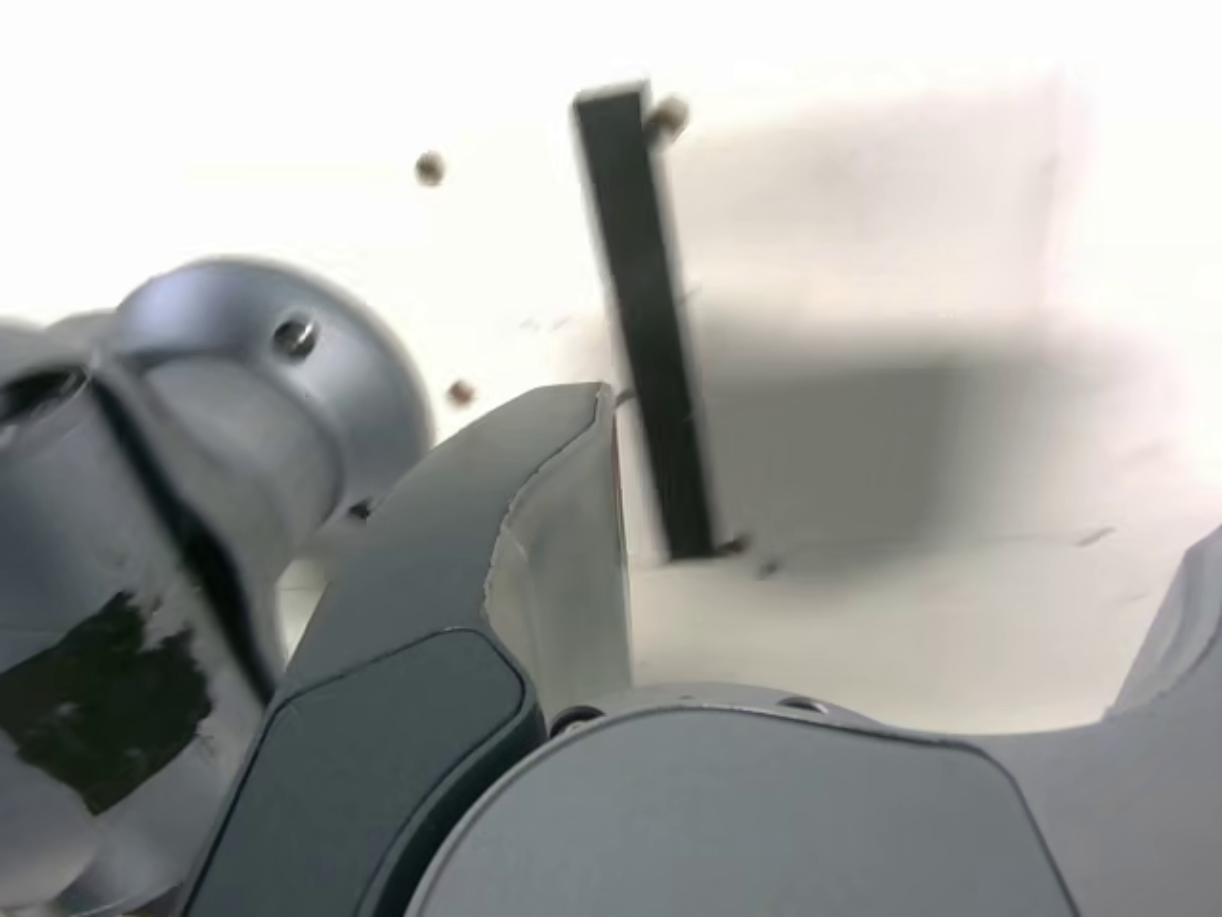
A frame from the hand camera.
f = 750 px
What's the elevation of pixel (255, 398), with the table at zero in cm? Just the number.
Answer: 3.4
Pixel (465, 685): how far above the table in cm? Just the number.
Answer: 15.6
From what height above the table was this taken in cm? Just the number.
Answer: 20.1
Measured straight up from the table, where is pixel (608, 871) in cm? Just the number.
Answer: 17.3
